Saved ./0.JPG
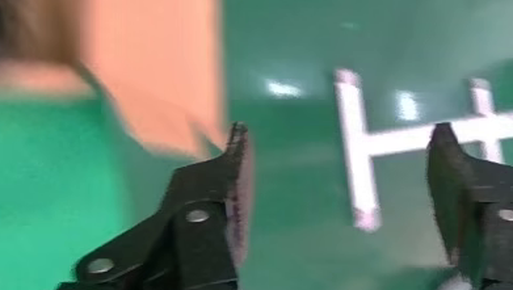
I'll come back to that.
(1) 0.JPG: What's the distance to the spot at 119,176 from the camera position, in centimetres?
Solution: 40.9 centimeters
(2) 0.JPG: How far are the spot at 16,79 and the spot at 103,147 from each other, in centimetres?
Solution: 7.3 centimeters
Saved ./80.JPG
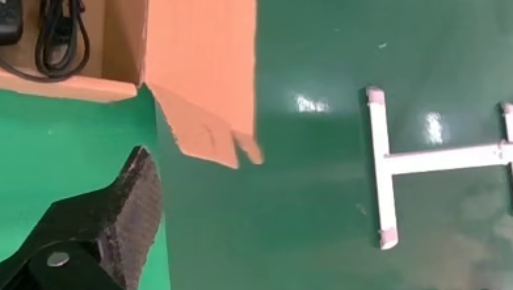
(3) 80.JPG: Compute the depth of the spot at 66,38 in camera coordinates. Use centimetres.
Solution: 39.0 centimeters
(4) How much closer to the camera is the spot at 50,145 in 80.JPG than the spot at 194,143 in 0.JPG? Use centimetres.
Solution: 6.1 centimeters
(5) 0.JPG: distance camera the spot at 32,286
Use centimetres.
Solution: 36.1 centimeters
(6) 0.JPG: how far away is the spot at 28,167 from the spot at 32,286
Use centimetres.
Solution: 7.3 centimeters
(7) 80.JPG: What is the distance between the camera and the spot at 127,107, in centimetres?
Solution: 43.0 centimeters
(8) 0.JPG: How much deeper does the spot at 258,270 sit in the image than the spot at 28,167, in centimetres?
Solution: 11.5 centimeters
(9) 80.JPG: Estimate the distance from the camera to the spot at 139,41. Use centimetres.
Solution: 40.6 centimeters
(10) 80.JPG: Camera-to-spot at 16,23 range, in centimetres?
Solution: 35.4 centimeters
